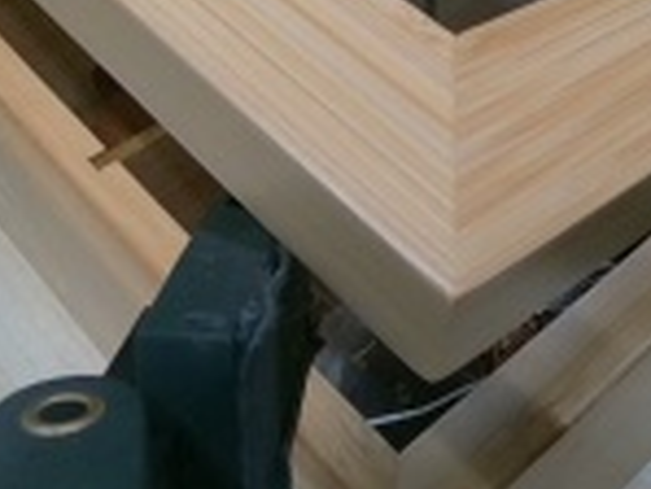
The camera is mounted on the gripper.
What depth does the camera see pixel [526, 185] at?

approx. 7.8 cm

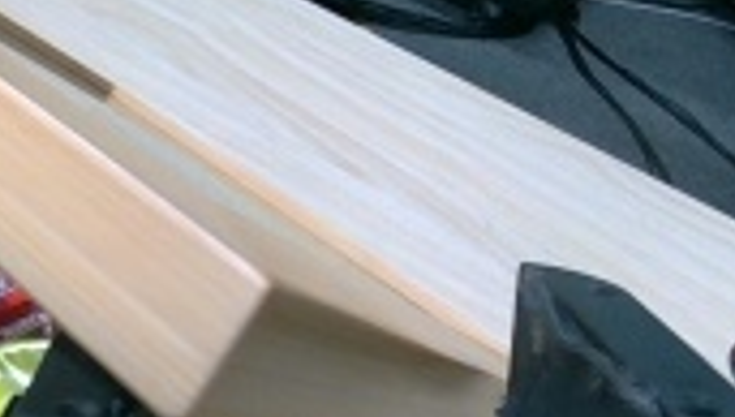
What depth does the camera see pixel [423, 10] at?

approx. 189.7 cm

